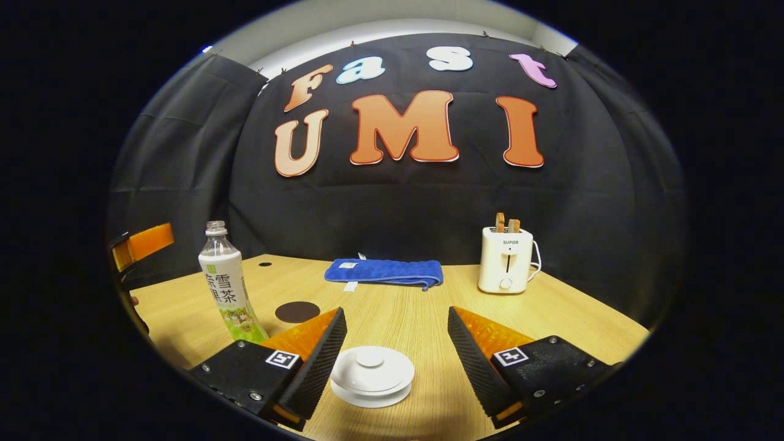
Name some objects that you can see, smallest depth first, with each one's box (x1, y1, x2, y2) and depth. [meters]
- dark brown round coaster: [275, 301, 320, 323], 0.330 m
- white toaster: [478, 227, 533, 293], 0.390 m
- orange letter: [496, 96, 544, 168], 0.531 m
- blue towel: [325, 258, 443, 291], 0.532 m
- orange letter: [350, 91, 459, 165], 0.583 m
- orange letter: [275, 110, 328, 177], 0.720 m

